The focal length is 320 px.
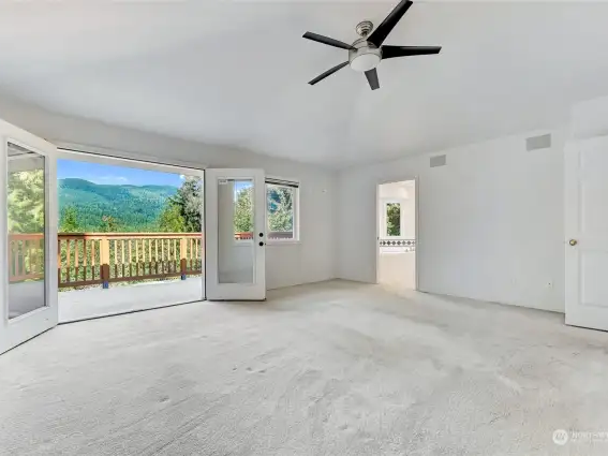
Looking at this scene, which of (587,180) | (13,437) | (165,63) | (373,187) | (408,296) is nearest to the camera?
(13,437)

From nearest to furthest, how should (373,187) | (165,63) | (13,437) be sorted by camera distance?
(13,437) → (165,63) → (373,187)

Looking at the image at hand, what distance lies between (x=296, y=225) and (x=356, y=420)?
4.73m

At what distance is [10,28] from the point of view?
2.17 meters

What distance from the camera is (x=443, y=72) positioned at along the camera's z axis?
3.50 metres

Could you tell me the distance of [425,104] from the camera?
4099mm

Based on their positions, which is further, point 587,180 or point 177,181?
point 177,181

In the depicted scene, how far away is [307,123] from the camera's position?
459cm

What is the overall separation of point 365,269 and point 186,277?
397cm

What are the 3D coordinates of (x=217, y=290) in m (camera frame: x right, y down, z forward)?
(-1.33, 0.95, 4.79)

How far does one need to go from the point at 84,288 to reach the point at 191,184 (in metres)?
3.66

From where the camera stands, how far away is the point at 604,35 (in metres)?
2.83

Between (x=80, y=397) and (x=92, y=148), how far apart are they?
296 centimetres

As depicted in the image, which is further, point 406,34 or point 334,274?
point 334,274

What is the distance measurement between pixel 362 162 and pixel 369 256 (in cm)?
188

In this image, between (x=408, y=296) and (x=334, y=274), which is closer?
(x=408, y=296)

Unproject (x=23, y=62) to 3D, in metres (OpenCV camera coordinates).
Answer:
(-2.40, -1.41, 2.60)

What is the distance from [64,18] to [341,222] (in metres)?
5.59

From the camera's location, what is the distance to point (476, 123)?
14.4ft

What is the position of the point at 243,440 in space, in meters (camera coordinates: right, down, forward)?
(-0.31, 1.07, 1.59)

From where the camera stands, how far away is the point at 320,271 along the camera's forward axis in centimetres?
672

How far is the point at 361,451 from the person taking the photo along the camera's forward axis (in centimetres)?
153

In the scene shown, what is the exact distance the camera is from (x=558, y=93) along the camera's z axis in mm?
3612
